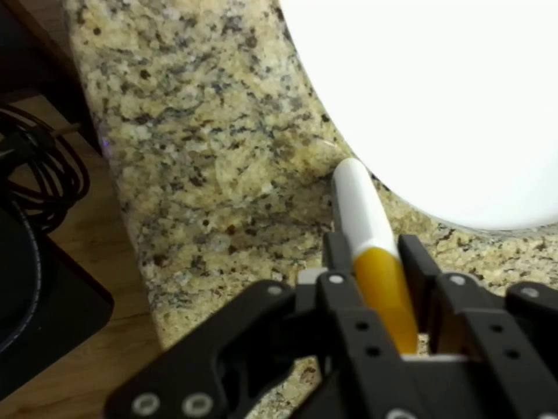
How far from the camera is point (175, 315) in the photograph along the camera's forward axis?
0.857 ft

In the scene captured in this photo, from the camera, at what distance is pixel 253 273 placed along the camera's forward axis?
259 mm

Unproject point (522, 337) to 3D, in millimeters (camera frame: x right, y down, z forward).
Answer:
(54, 28, 92)

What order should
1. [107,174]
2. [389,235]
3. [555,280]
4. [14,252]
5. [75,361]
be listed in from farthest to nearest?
[75,361] → [107,174] → [14,252] → [555,280] → [389,235]

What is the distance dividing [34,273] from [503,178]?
1.205ft

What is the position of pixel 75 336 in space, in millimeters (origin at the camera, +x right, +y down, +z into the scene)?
(-182, 113, 390)

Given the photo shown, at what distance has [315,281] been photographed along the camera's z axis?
0.449ft

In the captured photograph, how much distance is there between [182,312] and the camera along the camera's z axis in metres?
0.260

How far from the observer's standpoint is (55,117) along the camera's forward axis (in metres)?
0.979

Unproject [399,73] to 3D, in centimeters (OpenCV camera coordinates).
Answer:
(6.6, -7.5, 23.1)

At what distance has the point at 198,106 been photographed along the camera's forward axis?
0.217m

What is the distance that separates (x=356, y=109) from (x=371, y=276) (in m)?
0.118

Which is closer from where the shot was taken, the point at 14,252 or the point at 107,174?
the point at 14,252

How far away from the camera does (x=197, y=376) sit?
89 millimetres

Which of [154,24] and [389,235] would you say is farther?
[154,24]

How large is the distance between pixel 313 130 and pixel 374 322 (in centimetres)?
15.0

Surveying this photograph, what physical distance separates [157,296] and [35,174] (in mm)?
263

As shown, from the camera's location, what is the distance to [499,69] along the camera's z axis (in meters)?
0.245

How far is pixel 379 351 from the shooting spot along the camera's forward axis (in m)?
0.089

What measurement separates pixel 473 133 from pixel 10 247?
0.357 m

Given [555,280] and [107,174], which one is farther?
[107,174]

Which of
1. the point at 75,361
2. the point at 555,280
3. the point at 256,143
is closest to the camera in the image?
the point at 256,143

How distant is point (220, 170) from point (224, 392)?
6.10 inches
